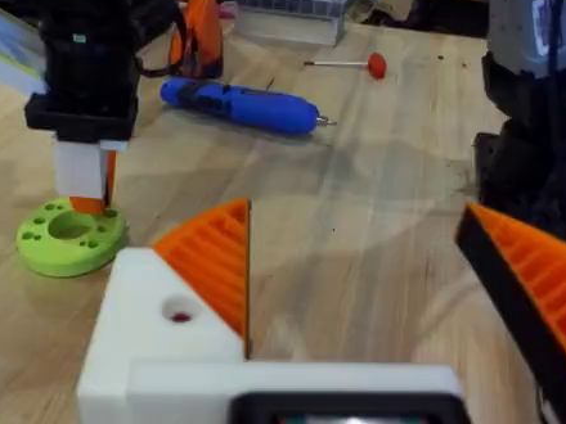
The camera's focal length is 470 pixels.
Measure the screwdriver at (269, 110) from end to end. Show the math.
Physical span ≈ 22.6 cm
Endpoints: (161, 89), (335, 124)
Span in pixels = √((335 - 161)² + (124 - 89)²) = 177 px
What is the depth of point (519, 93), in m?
0.383
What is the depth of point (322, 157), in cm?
53.2
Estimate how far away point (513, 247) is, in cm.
17.5
